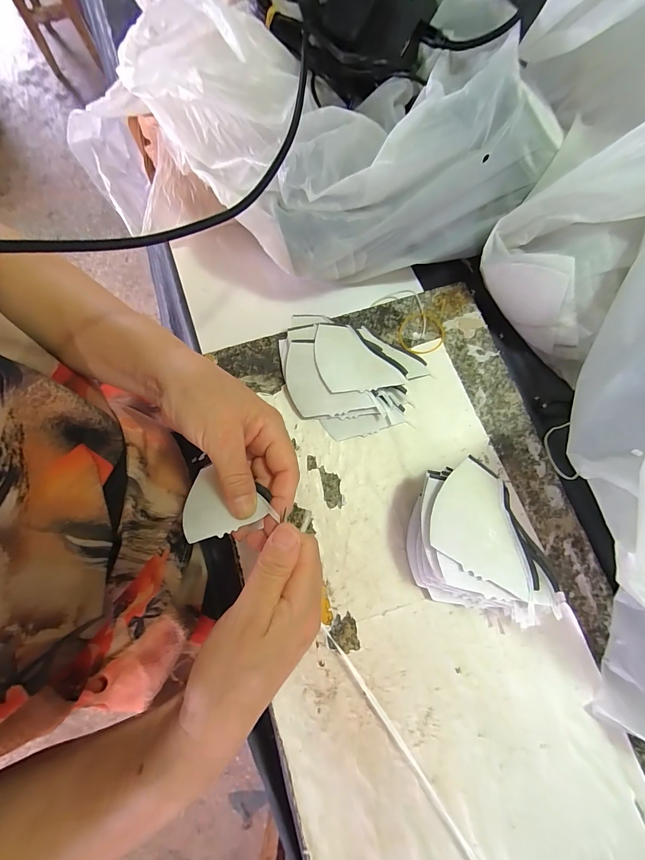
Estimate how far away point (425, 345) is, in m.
0.336
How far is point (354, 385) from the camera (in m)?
0.305
